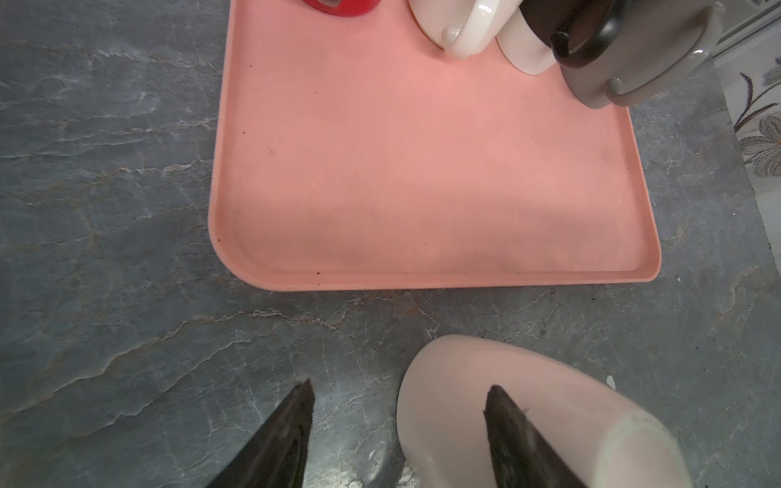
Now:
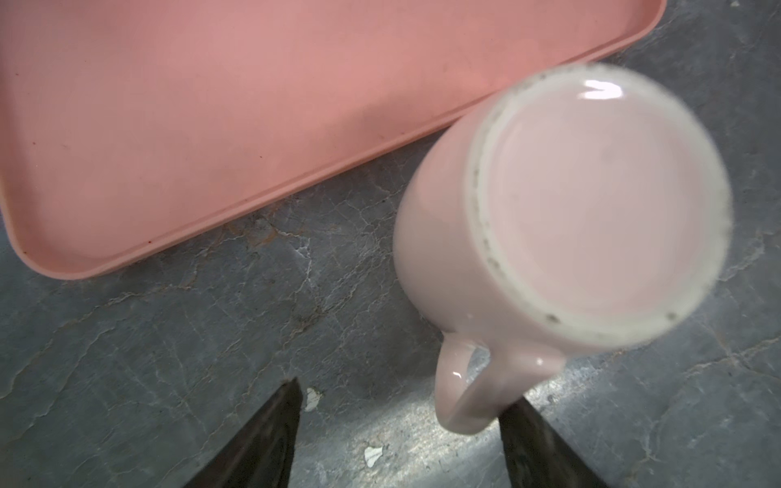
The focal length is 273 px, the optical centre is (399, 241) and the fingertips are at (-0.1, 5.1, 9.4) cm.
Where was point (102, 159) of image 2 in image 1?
[300, 180]
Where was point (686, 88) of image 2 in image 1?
[655, 318]
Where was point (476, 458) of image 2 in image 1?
out of view
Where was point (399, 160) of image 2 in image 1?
[510, 291]
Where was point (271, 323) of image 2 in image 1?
[392, 389]
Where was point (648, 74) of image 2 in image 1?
[640, 300]
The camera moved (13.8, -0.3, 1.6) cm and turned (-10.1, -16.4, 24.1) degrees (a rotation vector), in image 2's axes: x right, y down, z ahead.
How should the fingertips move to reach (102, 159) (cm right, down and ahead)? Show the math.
In image 1: (300, 180)
Lens distortion: small
Corrected for the turn = (300, 180) rotated by (10.1, 16.4, -24.1) degrees = (353, 164)
Shift in x = 353 − 102 = 251 px
Pixels from centre = 353 − 399 = -46 px
Depth = (focal length × move right − pixels from centre × move ahead) ÷ shift = (273 × 13.8 − (-46) × 1.6) ÷ 251 = (3767.4 − (-73.6)) ÷ 251 = 3841 ÷ 251 = 15.3 cm
Right of the camera ≈ -16.7 cm
Down from the camera ≈ -4.3 cm
From the fingertips = (right, down, depth) − fingertips = (-16.7, -4.3, 15.3) − (-0.1, 5.1, 9.4) = (-16.6, -9.4, 5.9) cm
Between the fingers? no
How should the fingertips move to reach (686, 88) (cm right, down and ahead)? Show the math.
In image 1: (655, 318)
Lens distortion: small
Corrected for the turn = (655, 318) rotated by (10.1, 16.4, -24.1) degrees = (867, 111)
Shift in x = 867 − 686 = 181 px
Pixels from centre = 867 − 399 = 468 px
Depth = (focal length × move right − pixels from centre × move ahead) ÷ shift = (273 × 13.8 − 468 × 1.6) ÷ 181 = (3767.4 − 748.8) ÷ 181 = 3018.6 ÷ 181 = 16.7 cm
Right of the camera ≈ 17.6 cm
Down from the camera ≈ -8.8 cm
From the fingertips = (right, down, depth) − fingertips = (17.6, -8.8, 16.7) − (-0.1, 5.1, 9.4) = (17.7, -13.9, 7.3) cm
Between the fingers? no
